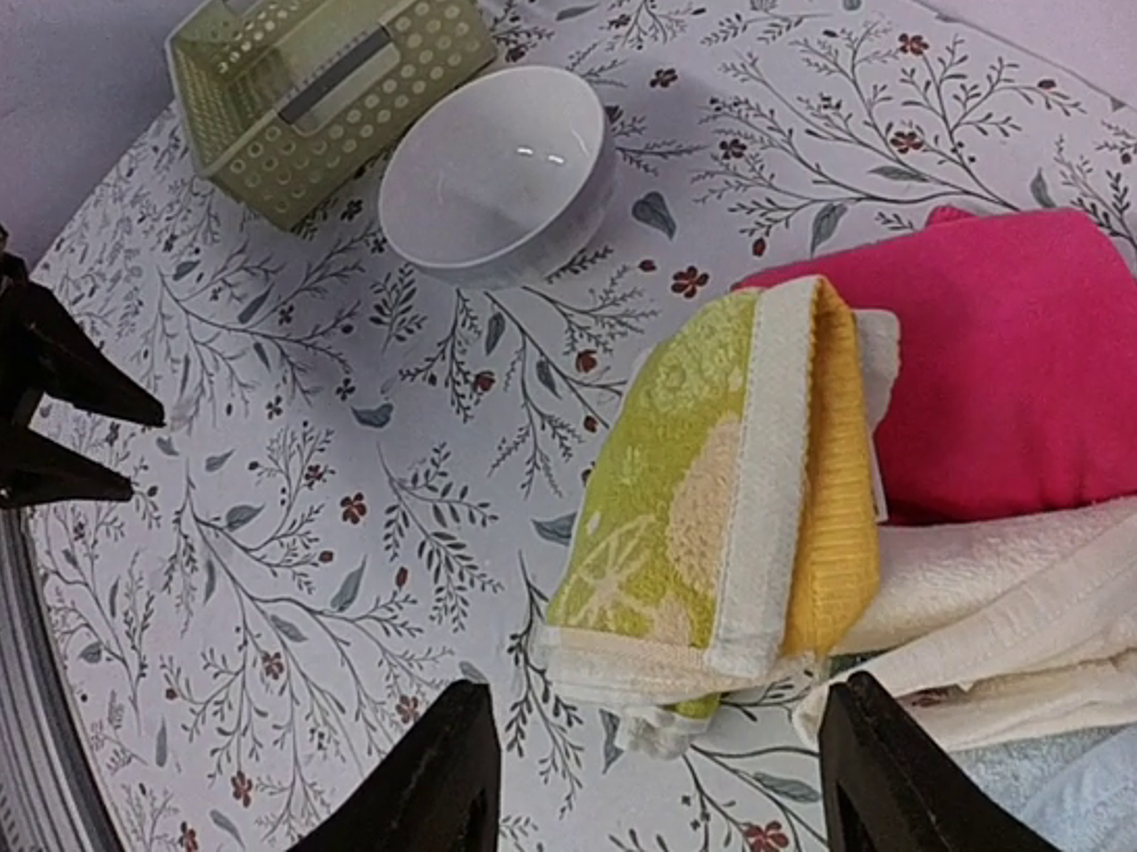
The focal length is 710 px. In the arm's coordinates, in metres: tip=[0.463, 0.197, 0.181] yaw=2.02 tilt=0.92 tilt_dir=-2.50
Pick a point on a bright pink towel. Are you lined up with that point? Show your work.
Bright pink towel: pixel (1050, 368)
Going straight down, the gripper lands at: (753, 690)
Gap right in the picture: about 0.106 m
Gap up in the picture: about 0.091 m
Picture right, in the arm's axes = (cos(yaw), sin(yaw)) = (cos(2.02), sin(2.02)) = (-0.434, 0.901)
Picture up, in the arm's axes = (-sin(yaw), cos(yaw)) = (-0.901, -0.434)
Move = gap right * picture right + gap up * picture up = 0.106 * (-0.434, 0.901) + 0.091 * (-0.901, -0.434) = (-0.128, 0.056) m
Goal = tip + move = (0.463, 0.197) + (-0.128, 0.056) = (0.335, 0.253) m
Length of the move = sqrt((-0.128)^2 + 0.056^2) = 0.140 m
Lined up (within 0.02 m)? 0.140 >= 0.02, so no
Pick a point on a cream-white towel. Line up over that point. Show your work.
Cream-white towel: pixel (1032, 624)
Going straight down, the gripper lands at: (753, 690)
Gap right in the picture: about 0.084 m
Gap up in the picture: about 0.009 m
Picture right, in the arm's axes = (cos(yaw), sin(yaw)) = (cos(2.02), sin(2.02)) = (-0.434, 0.901)
Picture up, in the arm's axes = (-sin(yaw), cos(yaw)) = (-0.901, -0.434)
Move = gap right * picture right + gap up * picture up = 0.084 * (-0.434, 0.901) + 0.009 * (-0.901, -0.434) = (-0.045, 0.072) m
Goal = tip + move = (0.463, 0.197) + (-0.045, 0.072) = (0.418, 0.269) m
Length of the move = sqrt((-0.045)^2 + 0.072^2) = 0.085 m
Lined up to begin with (within 0.02 m)? 0.085 >= 0.02, so no
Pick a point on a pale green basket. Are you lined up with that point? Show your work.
Pale green basket: pixel (352, 61)
Going straight down, the gripper lands at: (753, 690)
Gap right in the picture: about -0.201 m
Gap up in the picture: about 0.321 m
Picture right, in the arm's axes = (cos(yaw), sin(yaw)) = (cos(2.02), sin(2.02)) = (-0.434, 0.901)
Picture up, in the arm's axes = (-sin(yaw), cos(yaw)) = (-0.901, -0.434)
Move = gap right * picture right + gap up * picture up = -0.201 * (-0.434, 0.901) + 0.321 * (-0.901, -0.434) = (-0.202, -0.320) m
Goal = tip + move = (0.463, 0.197) + (-0.202, -0.320) = (0.261, -0.123) m
Length of the move = sqrt((-0.202)^2 + (-0.320)^2) = 0.378 m
Lined up (within 0.02 m)? 0.378 >= 0.02, so no
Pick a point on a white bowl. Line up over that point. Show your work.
White bowl: pixel (495, 192)
Going straight down, the gripper lands at: (753, 690)
Gap right in the picture: about -0.122 m
Gap up in the picture: about 0.241 m
Picture right, in the arm's axes = (cos(yaw), sin(yaw)) = (cos(2.02), sin(2.02)) = (-0.434, 0.901)
Picture up, in the arm's axes = (-sin(yaw), cos(yaw)) = (-0.901, -0.434)
Move = gap right * picture right + gap up * picture up = -0.122 * (-0.434, 0.901) + 0.241 * (-0.901, -0.434) = (-0.164, -0.215) m
Goal = tip + move = (0.463, 0.197) + (-0.164, -0.215) = (0.299, -0.018) m
Length of the move = sqrt((-0.164)^2 + (-0.215)^2) = 0.270 m
Lined up to begin with (within 0.02 m)? 0.270 >= 0.02, so no
